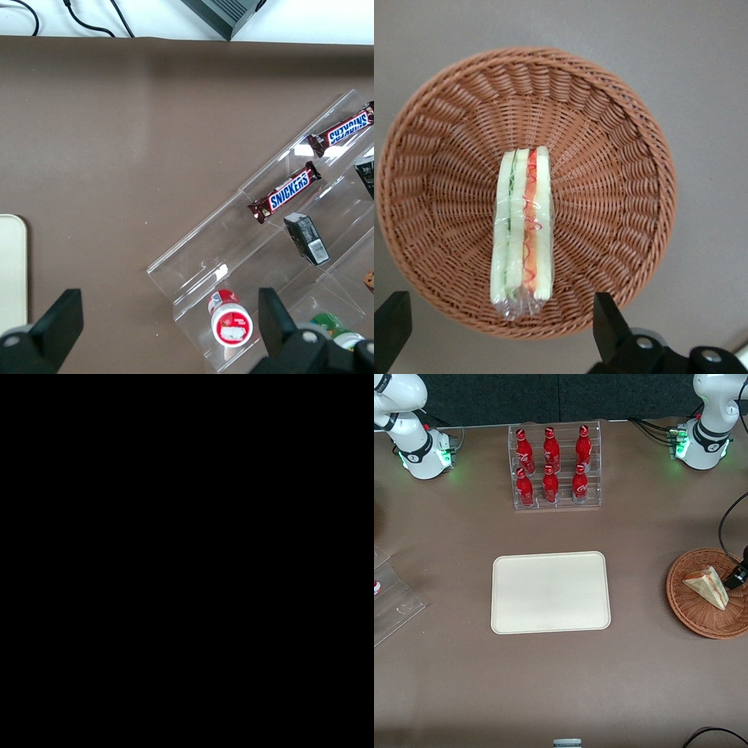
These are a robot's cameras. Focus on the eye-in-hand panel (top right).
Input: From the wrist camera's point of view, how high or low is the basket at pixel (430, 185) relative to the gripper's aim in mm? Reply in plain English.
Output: Go 34 mm up.
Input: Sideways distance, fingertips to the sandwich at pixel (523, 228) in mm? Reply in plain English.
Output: Roughly 9 mm to the right.
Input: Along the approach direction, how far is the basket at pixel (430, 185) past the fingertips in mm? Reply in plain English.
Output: 196 mm along the approach axis.
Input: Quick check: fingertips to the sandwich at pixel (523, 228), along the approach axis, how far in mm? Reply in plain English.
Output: The sandwich at pixel (523, 228) is 111 mm ahead.
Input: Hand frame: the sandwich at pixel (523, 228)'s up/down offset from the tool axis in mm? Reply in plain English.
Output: 7 mm up in the wrist view.
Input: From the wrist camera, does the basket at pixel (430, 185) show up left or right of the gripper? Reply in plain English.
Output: Left, no doubt.
